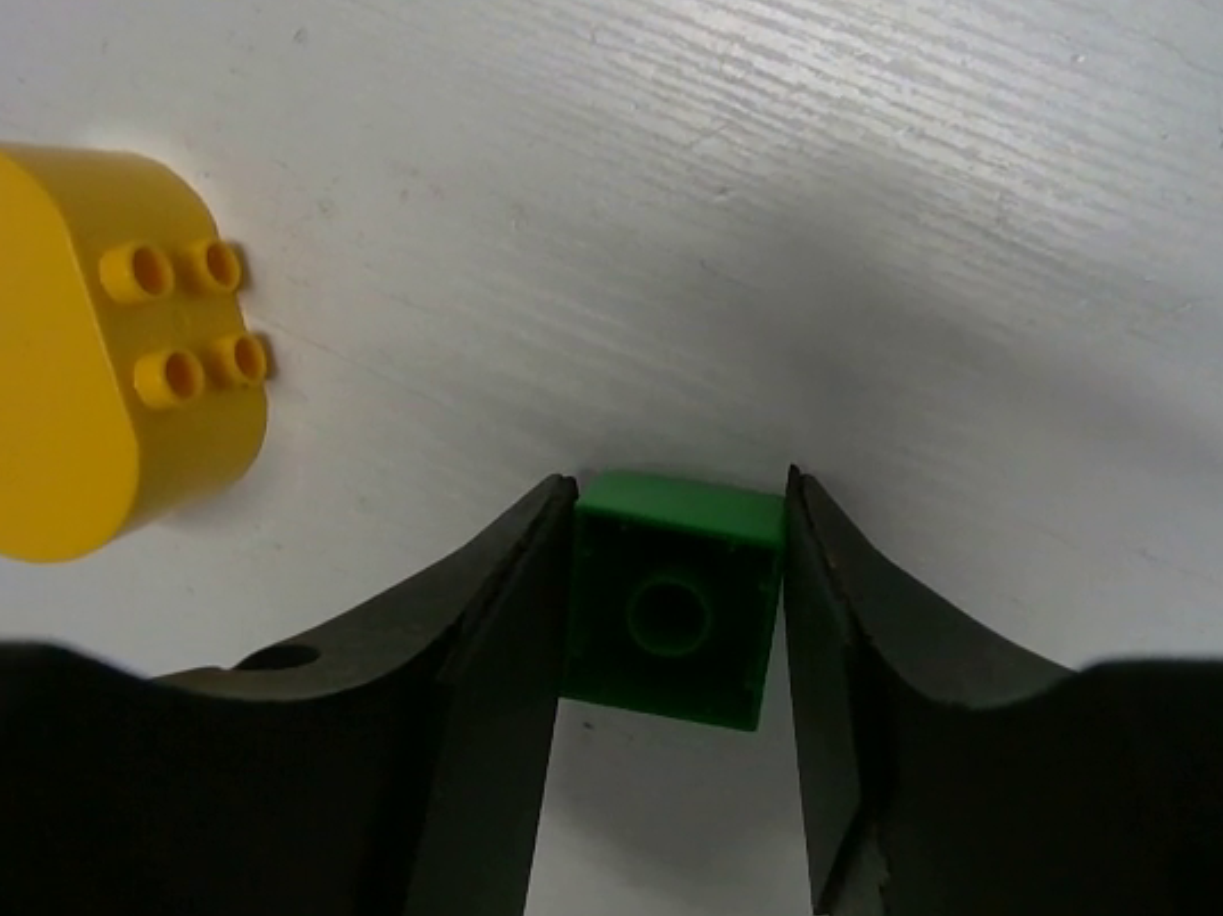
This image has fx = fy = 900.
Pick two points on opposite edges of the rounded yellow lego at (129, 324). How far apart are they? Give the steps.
Actual size ~ 5.9 cm
Opposite edges: (129, 156), (129, 527)
Size in pixels = 527 - 156 = 371 px
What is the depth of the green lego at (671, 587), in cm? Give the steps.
Actual size ~ 3.6 cm
Opposite edges: (653, 711), (688, 482)
Size in pixels = sqrt((688 - 653)**2 + (711 - 482)**2) = 232 px
Depth = focal length * actual size / size in pixels = 900 * 3.6 / 232 = 14.0 cm
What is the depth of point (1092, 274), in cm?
13.7
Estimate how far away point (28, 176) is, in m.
0.121
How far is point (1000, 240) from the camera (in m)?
0.138
